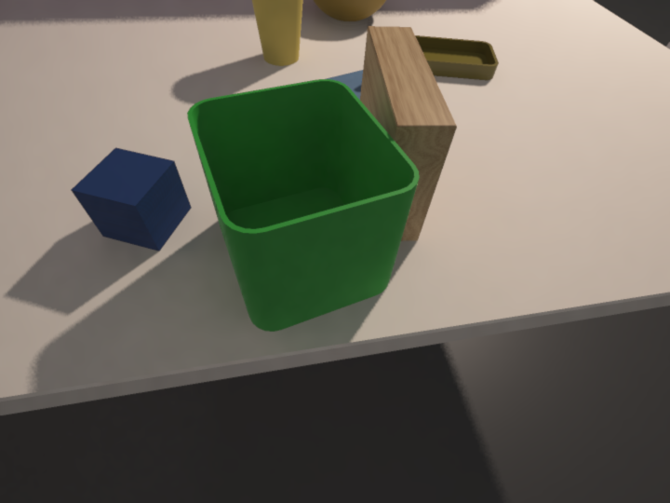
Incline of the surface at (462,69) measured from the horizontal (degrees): 90
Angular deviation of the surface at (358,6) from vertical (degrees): 28
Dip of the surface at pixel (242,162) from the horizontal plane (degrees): 90
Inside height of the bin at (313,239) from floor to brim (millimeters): 119
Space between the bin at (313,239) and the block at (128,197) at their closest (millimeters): 36
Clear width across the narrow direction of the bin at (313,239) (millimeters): 123
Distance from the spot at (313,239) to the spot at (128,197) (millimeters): 176
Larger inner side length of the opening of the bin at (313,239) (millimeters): 139
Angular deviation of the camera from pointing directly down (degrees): 38
